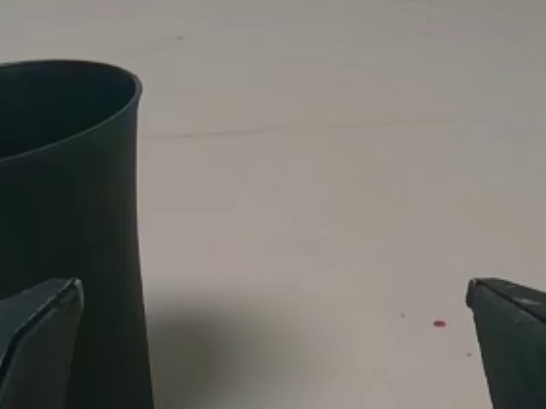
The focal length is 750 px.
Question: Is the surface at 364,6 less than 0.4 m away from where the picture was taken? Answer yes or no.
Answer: No.

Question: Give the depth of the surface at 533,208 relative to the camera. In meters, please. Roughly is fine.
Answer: 0.36 m.

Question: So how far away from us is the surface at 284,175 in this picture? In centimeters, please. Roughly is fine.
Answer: 41 cm.

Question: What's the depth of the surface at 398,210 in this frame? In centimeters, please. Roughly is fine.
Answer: 36 cm.

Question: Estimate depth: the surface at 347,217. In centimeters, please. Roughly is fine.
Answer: 36 cm.

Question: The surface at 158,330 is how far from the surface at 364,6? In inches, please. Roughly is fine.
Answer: 21 in.

